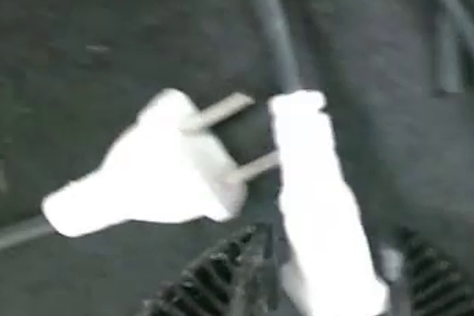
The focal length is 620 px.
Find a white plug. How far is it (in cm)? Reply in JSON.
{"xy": [166, 171], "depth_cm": 11.4}
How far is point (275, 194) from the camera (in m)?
0.13
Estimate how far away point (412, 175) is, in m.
0.12
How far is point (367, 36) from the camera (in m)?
0.11
